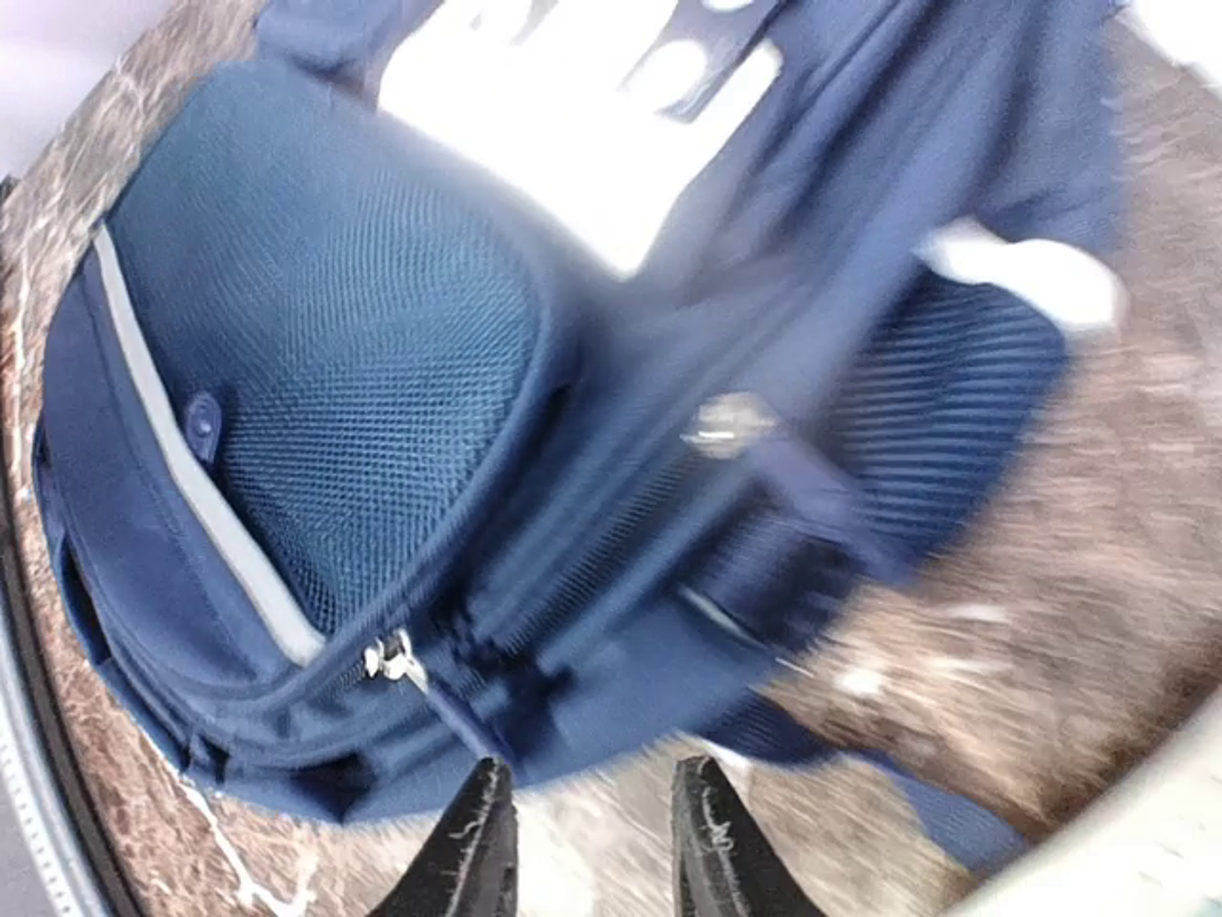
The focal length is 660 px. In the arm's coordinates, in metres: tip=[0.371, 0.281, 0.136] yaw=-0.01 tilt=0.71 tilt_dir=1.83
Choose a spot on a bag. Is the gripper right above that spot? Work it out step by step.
Bag: pixel (426, 478)
Spot straight below the gripper: (651, 730)
Error right in the picture ~ -0.041 m
Error up in the picture ~ 0.057 m
Picture right, in the arm's axes = (cos(yaw), sin(yaw)) = (cos(-0.01), sin(-0.01)) = (1.000, -0.010)
Picture up, in the arm's axes = (-sin(yaw), cos(yaw)) = (0.010, 1.000)
Move = error right * picture right + error up * picture up = -0.041 * (1.000, -0.010) + 0.057 * (0.010, 1.000) = (-0.040, 0.057) m
Target = tip + move = (0.371, 0.281) + (-0.040, 0.057) = (0.331, 0.338) m
Distance to move = sqrt((-0.040)**2 + 0.057**2) = 0.070 m
Lined up (within 0.02 m)? 0.070 >= 0.02, so no
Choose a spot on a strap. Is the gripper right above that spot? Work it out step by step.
Strap: pixel (757, 730)
Spot straight below the gripper: (651, 730)
Error right in the picture ~ 0.025 m
Error up in the picture ~ -0.011 m
Picture right, in the arm's axes = (cos(yaw), sin(yaw)) = (cos(-0.01), sin(-0.01)) = (1.000, -0.010)
Picture up, in the arm's axes = (-sin(yaw), cos(yaw)) = (0.010, 1.000)
Move = error right * picture right + error up * picture up = 0.025 * (1.000, -0.010) + (-0.011) * (0.010, 1.000) = (0.025, -0.011) m
Target = tip + move = (0.371, 0.281) + (0.025, -0.011) = (0.396, 0.270) m
Distance to move = sqrt(0.025**2 + (-0.011)**2) = 0.027 m
Lined up (within 0.02 m)? 0.027 >= 0.02, so no
